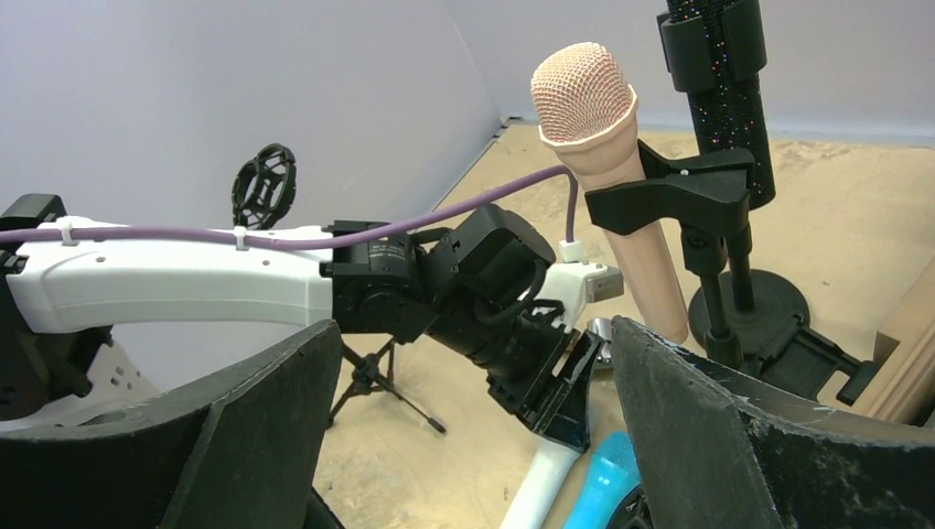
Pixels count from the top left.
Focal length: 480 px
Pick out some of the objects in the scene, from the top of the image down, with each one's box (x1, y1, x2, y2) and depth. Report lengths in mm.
- black microphone stand: [657, 0, 810, 354], 256 mm
- black microphone stand: [584, 141, 879, 404], 228 mm
- black microphone stand: [232, 143, 447, 434], 482 mm
- black tripod: [327, 338, 447, 434], 604 mm
- blue microphone: [563, 431, 641, 529], 412 mm

